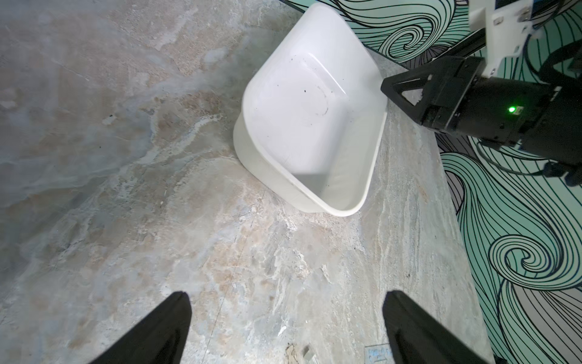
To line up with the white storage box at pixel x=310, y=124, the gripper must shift right.
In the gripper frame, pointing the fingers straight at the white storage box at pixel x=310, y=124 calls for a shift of 1 in to the right and 1 in up.
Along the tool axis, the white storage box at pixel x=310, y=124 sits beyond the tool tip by 10 in.
